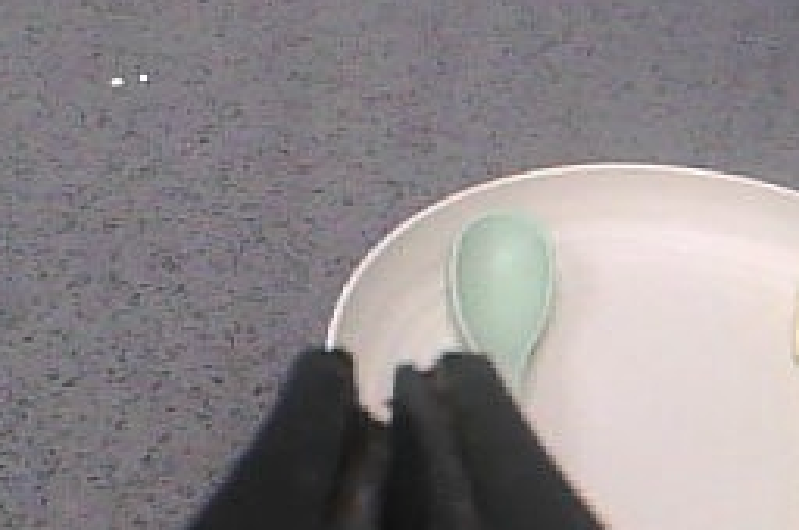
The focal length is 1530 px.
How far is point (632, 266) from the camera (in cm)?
53.8
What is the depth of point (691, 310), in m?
0.525
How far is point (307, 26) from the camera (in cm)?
70.2
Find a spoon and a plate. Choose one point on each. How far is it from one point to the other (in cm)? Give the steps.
Spoon: at (497, 272), depth ≈ 51.3 cm
Plate: at (672, 400), depth ≈ 49.1 cm
Gap across the image ≈ 6.7 cm
Depth gap = 51.3 - 49.1 = 2.2 cm
Distance = sqrt(gap across the image^2 + depth gap^2) = sqrt(6.7^2 + 2.2^2) = 7.1 cm
